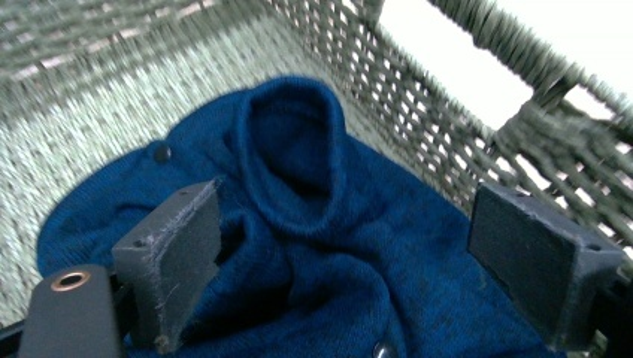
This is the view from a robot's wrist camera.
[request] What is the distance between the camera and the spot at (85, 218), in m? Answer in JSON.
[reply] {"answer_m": 0.160}
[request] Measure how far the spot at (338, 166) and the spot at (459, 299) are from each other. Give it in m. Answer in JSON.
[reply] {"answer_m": 0.083}
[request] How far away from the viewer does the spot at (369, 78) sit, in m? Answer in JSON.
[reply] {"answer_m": 0.196}
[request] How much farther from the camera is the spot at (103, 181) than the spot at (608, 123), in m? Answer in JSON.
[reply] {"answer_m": 0.068}
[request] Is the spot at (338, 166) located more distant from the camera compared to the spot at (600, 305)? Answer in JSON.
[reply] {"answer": true}
